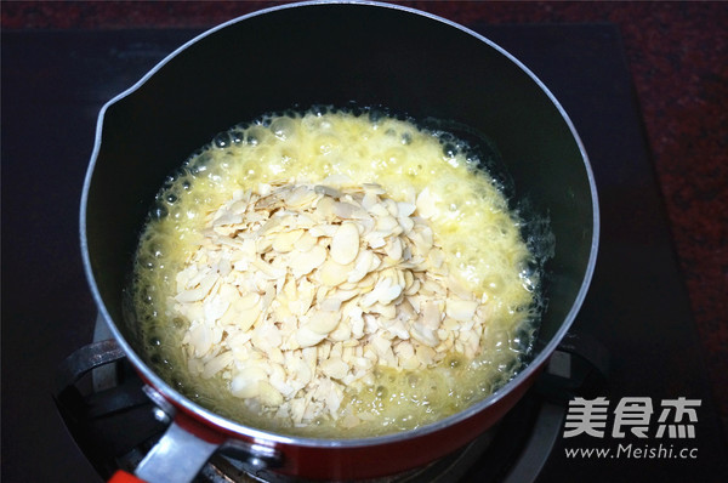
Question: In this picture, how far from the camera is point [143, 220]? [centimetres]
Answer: 42.2 centimetres

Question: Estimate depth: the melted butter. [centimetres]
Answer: 44.2 centimetres

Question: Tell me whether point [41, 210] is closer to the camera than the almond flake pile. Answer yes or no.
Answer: No

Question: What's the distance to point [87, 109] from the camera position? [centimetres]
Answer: 50.1 centimetres

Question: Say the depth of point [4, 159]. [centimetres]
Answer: 48.9 centimetres

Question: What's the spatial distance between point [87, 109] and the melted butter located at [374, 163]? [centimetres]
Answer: 14.9 centimetres

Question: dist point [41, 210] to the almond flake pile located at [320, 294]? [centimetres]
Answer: 16.2 centimetres

